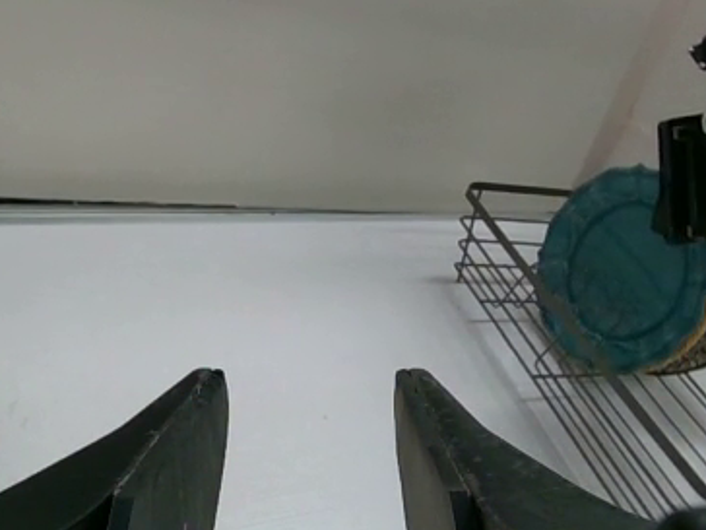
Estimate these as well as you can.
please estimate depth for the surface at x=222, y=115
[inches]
Approximately 30.1 inches.
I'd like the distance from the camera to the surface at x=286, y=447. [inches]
About 22.6 inches.
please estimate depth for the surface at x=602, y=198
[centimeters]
Approximately 78.7 centimeters.
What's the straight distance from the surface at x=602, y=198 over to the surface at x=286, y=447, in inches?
16.8 inches
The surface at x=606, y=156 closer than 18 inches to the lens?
no
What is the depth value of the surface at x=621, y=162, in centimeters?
Estimated at 104.4 centimeters.
